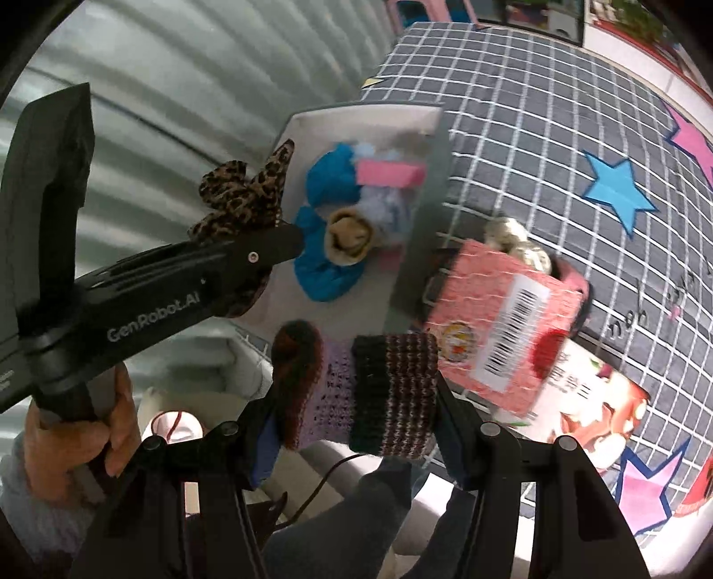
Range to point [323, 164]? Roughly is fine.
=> 312 millimetres.
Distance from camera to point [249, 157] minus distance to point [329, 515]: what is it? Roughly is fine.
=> 433 millimetres.
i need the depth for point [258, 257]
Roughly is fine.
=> 123 millimetres.
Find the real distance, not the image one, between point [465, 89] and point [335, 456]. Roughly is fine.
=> 1057 millimetres.
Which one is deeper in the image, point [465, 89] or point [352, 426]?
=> Point [465, 89].
